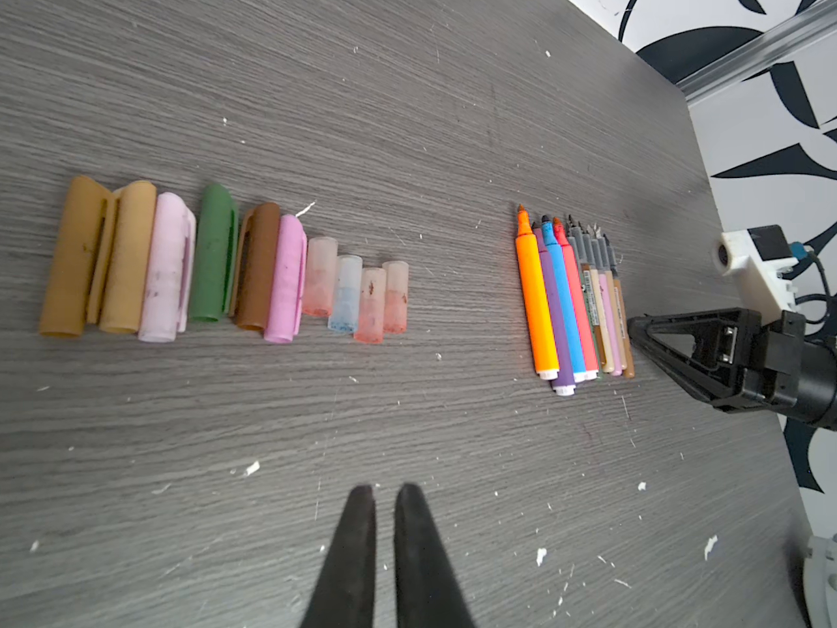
How far does the camera sit from the green cap at pixel <217, 222>? About 19.6 cm
Before grasping, in my camera's picture, do I need to go up or down to point straight at the green cap at pixel <217, 222>? Up
Find the left/right offset of the green cap at pixel <217, 222> relative to the tips of the gripper. Left: 7.2 cm
